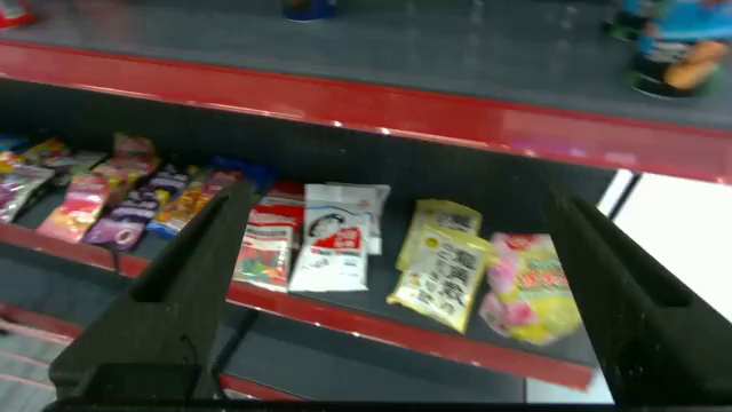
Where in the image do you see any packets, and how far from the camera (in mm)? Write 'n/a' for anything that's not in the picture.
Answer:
<332, 236>, 705 mm
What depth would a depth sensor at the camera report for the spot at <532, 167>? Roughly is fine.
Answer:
711 mm
